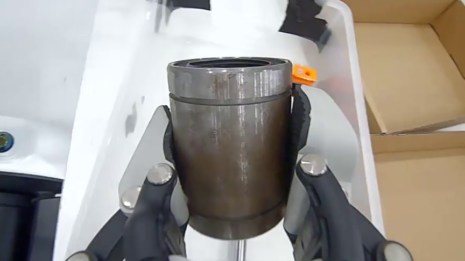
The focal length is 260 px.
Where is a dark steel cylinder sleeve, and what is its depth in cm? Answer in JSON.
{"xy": [229, 157], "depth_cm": 9.7}
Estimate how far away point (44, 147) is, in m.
0.566
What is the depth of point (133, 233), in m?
0.070
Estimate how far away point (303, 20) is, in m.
0.295
